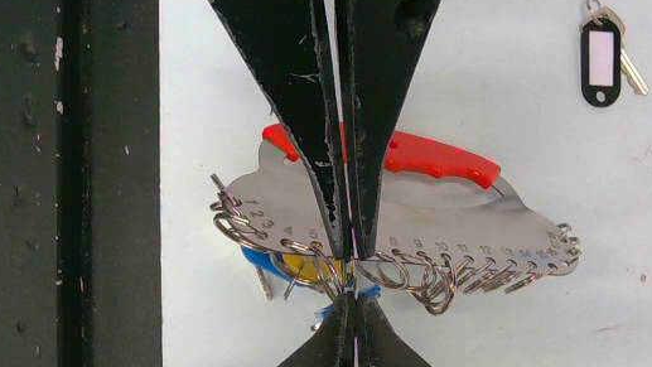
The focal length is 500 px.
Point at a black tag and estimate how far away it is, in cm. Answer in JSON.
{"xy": [599, 38], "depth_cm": 26.4}
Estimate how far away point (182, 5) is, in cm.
23.4
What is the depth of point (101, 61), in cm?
23.3
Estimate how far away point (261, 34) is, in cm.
9.4
